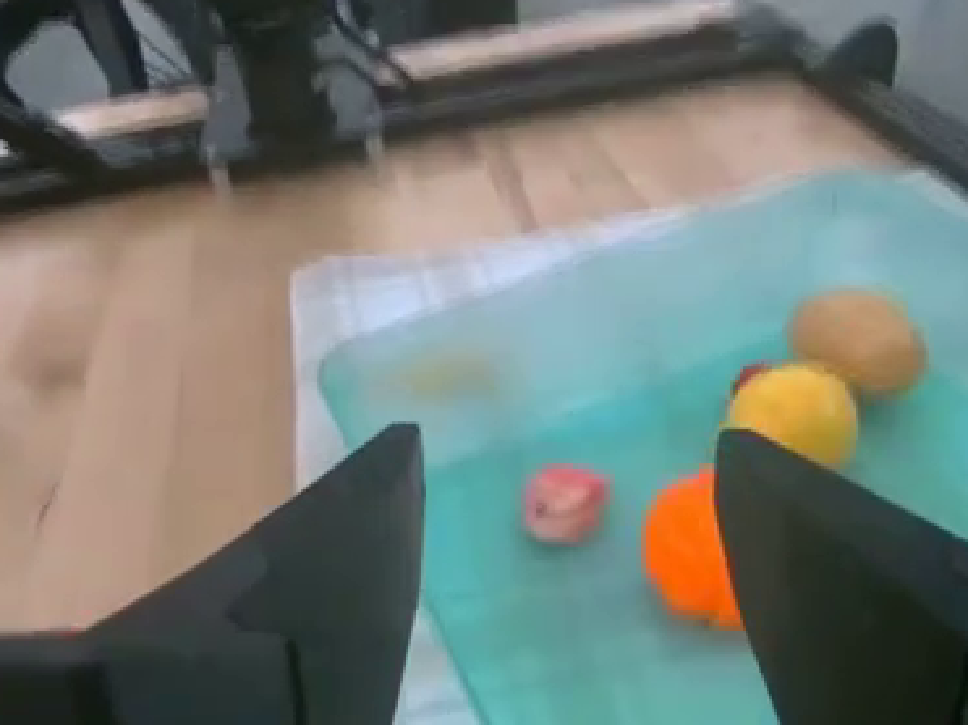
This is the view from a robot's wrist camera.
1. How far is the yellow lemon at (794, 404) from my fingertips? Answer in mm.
About 214 mm straight-line.
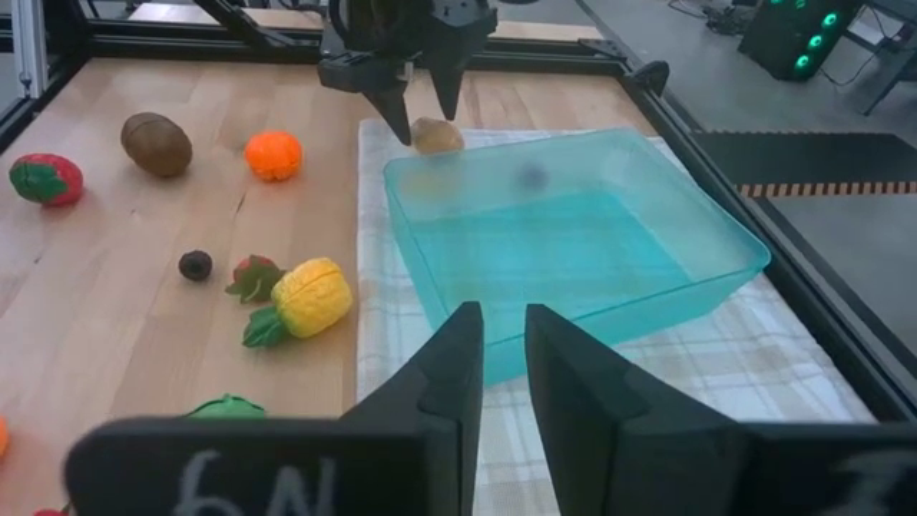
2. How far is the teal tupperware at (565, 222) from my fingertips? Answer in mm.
About 358 mm straight-line.
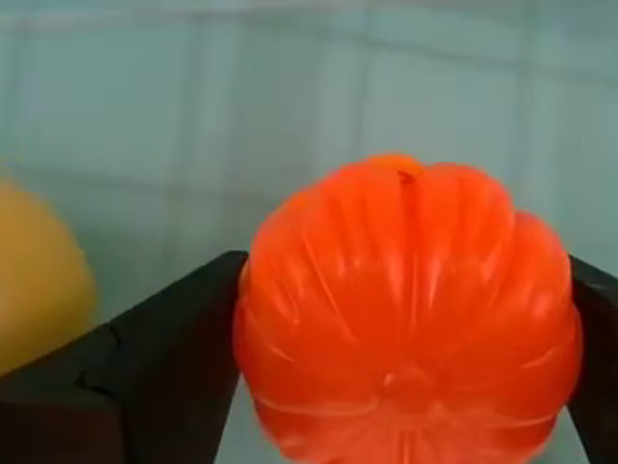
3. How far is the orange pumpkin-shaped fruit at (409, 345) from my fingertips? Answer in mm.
About 33 mm straight-line.
